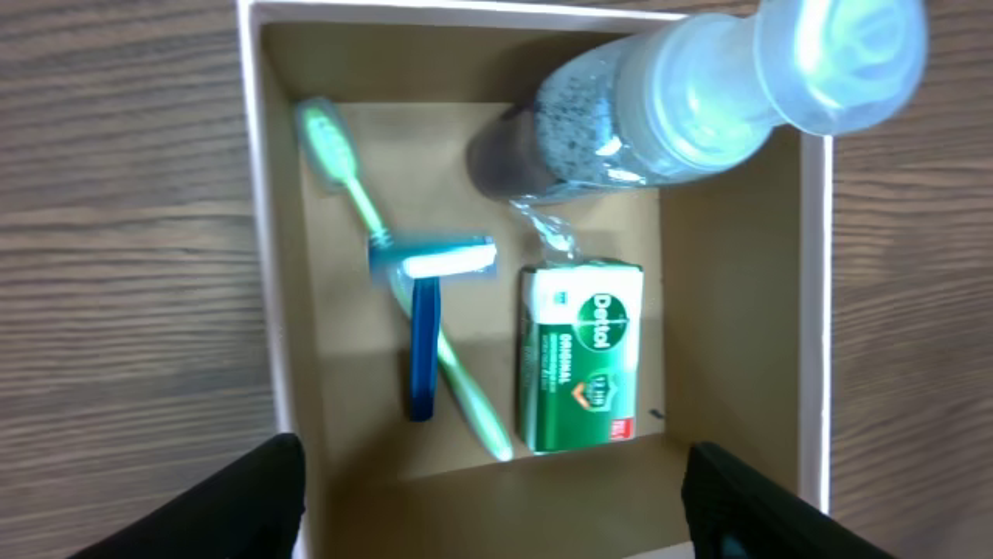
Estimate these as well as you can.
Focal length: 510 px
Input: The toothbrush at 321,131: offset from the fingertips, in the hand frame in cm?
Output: Left: 7.5 centimetres, then up: 3.5 centimetres, then forward: 15.0 centimetres
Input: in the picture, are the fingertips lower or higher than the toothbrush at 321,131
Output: Lower
